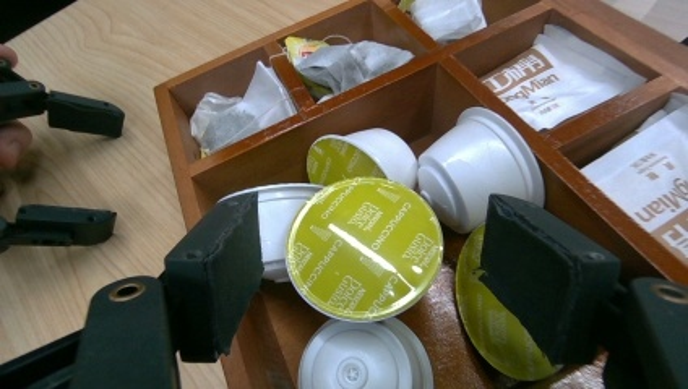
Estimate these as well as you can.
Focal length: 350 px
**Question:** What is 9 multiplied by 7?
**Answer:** 9 multiplied by 7 is 63.

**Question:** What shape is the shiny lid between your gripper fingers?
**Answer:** It is round, like a flat disc.

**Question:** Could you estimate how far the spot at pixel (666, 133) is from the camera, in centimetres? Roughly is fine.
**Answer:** 13

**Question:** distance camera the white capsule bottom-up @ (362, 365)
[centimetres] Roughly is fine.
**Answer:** 11

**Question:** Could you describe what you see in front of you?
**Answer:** A brown wooden box with several compartments sits on a light wood-grain table. Its largest compartment holds white capsules, some with green lids showing, while the others hold tea bags and white printed packets. My dark gripper fingers reach in from the bottom corners, and another dark gripper and part of a hand are at the left edge.

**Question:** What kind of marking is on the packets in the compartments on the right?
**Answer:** Brown printed lettering

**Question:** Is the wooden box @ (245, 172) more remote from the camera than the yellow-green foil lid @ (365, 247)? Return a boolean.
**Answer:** true

